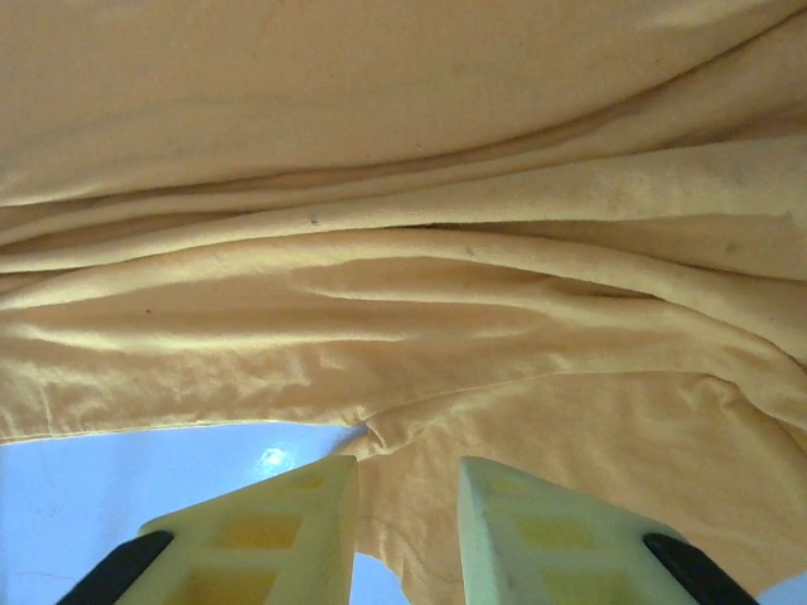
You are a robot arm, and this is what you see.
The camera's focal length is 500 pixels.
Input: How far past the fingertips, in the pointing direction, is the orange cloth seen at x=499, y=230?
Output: 108 mm
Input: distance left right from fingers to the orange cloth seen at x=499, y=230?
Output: Right 34 mm
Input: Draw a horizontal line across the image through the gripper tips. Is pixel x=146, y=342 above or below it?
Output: Above
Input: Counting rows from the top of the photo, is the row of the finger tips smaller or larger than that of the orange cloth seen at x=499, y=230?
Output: Larger
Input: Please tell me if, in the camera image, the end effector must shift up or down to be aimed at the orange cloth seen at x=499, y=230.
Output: Up
